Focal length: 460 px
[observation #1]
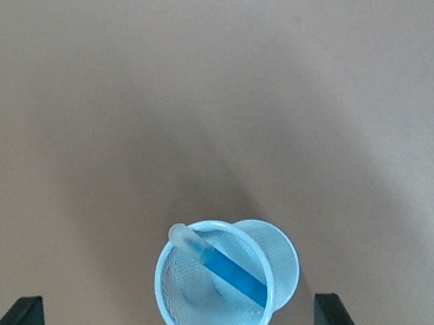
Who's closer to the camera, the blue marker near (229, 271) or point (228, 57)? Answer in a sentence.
Between the blue marker near (229, 271) and point (228, 57), the one that comes first in depth is the blue marker near (229, 271).

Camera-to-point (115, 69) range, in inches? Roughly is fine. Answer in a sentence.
Point (115, 69) appears at a camera distance of 19 inches.

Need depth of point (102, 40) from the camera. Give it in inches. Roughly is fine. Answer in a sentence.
Looking through the camera, point (102, 40) is about 19 inches away.

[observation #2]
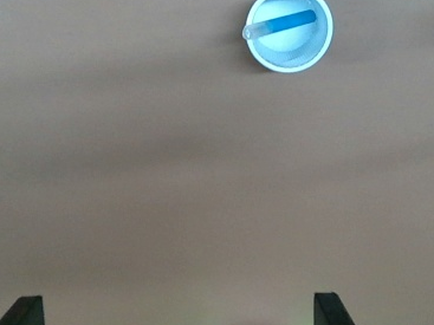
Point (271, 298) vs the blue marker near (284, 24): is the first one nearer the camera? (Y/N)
N

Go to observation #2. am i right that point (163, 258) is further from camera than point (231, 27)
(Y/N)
Y

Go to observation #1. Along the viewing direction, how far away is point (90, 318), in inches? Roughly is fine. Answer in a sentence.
Point (90, 318) sits 18 inches from the camera.

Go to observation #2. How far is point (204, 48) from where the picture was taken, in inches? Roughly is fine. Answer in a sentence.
From the lens, point (204, 48) is about 23 inches away.

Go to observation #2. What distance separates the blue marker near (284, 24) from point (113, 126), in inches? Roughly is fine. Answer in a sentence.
The Euclidean distance from the blue marker near (284, 24) to point (113, 126) measures 11 inches.

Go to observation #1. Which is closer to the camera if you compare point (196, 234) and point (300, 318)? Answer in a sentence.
Between point (196, 234) and point (300, 318), the one more in the foreground is point (196, 234).

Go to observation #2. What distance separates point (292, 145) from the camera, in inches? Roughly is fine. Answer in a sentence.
Looking through the camera, point (292, 145) is about 24 inches away.

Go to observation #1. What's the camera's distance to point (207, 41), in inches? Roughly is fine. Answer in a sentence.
Relative to the camera, point (207, 41) sits at a depth of 17 inches.

